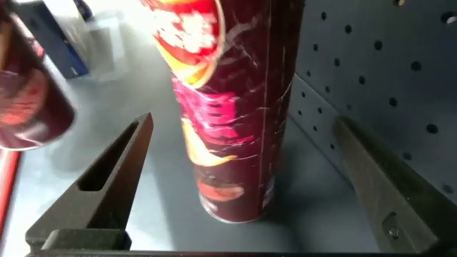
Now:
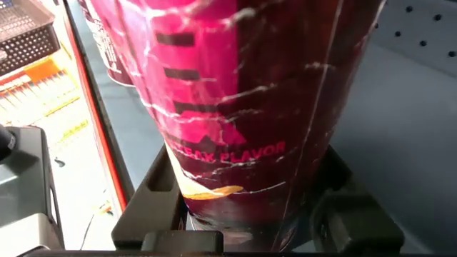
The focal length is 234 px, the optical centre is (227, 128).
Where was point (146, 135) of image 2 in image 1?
[43, 180]
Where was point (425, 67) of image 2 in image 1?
[319, 150]
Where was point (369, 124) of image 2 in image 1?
hidden
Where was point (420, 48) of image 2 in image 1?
[314, 132]
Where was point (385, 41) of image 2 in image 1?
[294, 114]
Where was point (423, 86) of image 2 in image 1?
[305, 172]
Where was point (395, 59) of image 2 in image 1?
[298, 135]
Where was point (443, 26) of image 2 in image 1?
[325, 119]
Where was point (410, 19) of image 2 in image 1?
[306, 103]
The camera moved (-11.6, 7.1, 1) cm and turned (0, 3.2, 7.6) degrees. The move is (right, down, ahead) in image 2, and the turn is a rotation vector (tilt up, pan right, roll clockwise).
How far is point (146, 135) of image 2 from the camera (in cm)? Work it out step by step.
In image 1: (43, 180)
Lens distortion: small
Corrected for the turn = (43, 180) rotated by (0, -3.2, -7.6) degrees = (30, 208)
Parallax in x = 30 − 146 = -116 px
Pixels from centre = 30 − 227 = -197 px
Depth = (focal length × move right − pixels from centre × move ahead) ÷ parallax = (234 × (-11.6) − (-197) × 1) ÷ (-116) = (-2714.4 − (-197)) ÷ (-116) = -2517.4 ÷ (-116) = 21.7 cm
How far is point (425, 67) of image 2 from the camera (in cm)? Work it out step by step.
In image 1: (319, 150)
Lens distortion: small
Corrected for the turn = (319, 150) rotated by (0, -3.2, -7.6) degrees = (306, 138)
Parallax in x = 306 − 425 = -119 px
Pixels from centre = 306 − 227 = 79 px
Depth = (focal length × move right − pixels from centre × move ahead) ÷ parallax = (234 × (-11.6) − 79 × 1) ÷ (-119) = (-2714.4 − 79) ÷ (-119) = -2793.4 ÷ (-119) = 23.5 cm
